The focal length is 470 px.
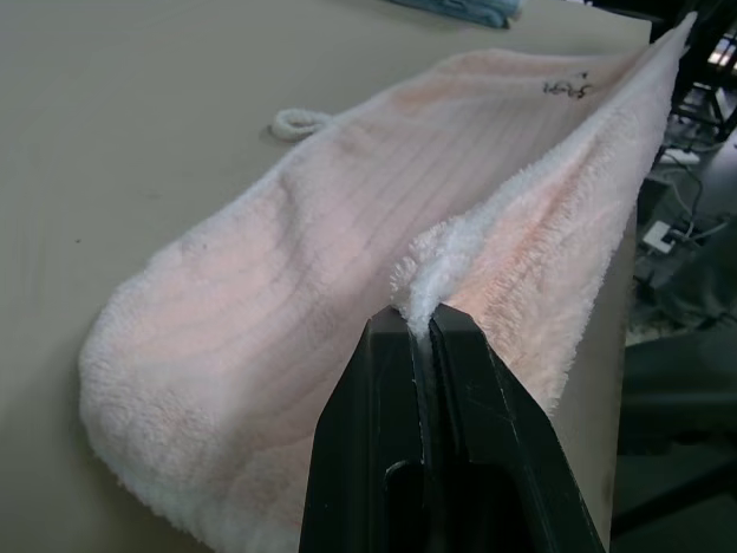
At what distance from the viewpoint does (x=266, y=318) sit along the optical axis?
17.0 centimetres

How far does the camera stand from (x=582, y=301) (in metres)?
0.125

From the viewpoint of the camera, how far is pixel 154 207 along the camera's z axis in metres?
0.219

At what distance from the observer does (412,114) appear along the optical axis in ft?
1.025

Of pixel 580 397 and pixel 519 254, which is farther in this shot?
pixel 580 397

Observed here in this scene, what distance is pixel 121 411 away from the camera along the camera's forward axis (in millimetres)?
133

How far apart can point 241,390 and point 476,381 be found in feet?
0.305

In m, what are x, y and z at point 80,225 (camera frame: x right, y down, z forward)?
(-0.128, -0.023, 0.205)

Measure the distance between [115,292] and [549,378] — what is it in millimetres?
156

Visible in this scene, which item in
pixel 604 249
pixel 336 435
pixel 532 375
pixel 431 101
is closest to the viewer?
pixel 336 435

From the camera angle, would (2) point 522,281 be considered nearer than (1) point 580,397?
Yes

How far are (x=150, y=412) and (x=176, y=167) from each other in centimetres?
15.7

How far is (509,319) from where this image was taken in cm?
11.0

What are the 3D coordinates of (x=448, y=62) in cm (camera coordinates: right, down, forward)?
(6.6, -17.7, 38.2)

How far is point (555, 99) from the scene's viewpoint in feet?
1.140

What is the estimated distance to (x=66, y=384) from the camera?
14.6 centimetres

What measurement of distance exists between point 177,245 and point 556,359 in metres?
0.157

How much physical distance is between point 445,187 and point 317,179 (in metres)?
0.070

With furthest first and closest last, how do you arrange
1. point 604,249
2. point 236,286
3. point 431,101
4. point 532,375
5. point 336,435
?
point 431,101 > point 236,286 > point 604,249 > point 532,375 > point 336,435

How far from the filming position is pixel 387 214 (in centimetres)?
22.9

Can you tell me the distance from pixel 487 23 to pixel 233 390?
0.544m

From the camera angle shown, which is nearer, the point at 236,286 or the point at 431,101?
the point at 236,286

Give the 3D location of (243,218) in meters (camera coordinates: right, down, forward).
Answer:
(-0.057, -0.027, 0.215)
